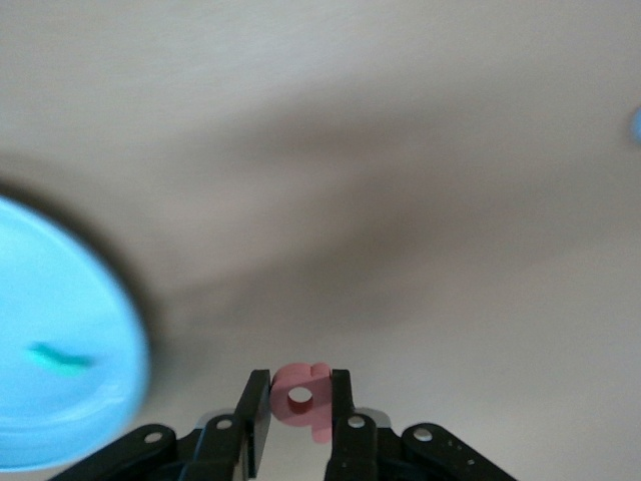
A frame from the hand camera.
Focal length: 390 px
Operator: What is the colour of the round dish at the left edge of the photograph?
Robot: The round dish is light blue.
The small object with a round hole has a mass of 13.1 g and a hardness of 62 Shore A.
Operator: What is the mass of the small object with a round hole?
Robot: The mass of the small object is 13.1 g.
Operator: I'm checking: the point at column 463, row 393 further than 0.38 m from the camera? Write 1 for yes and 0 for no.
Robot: 0
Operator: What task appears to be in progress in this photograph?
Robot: Picking up a small object
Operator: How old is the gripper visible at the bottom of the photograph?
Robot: The age of the gripper cannot be determined from the photograph.
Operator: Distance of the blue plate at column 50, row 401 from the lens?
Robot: 0.25 m.
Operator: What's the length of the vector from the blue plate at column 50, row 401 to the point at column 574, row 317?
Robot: 0.35 m.
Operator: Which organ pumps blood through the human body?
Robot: The heart
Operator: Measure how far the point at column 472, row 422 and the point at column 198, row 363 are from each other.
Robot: 0.20 m.
